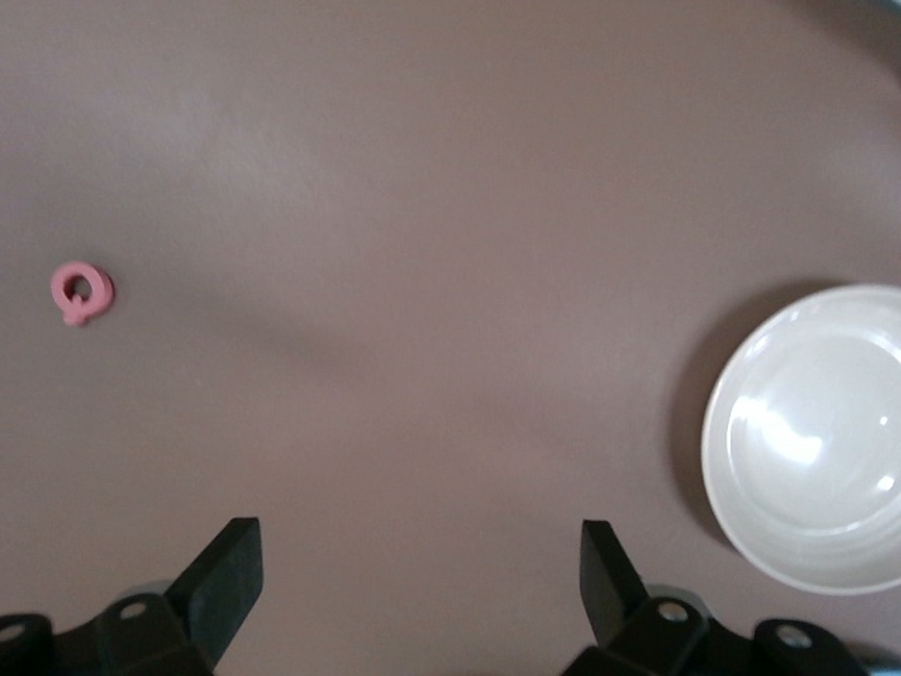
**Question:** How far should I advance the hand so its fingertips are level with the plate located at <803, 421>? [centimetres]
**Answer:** About 19.6cm.

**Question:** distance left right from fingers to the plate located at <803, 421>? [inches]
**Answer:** 9.5in right.

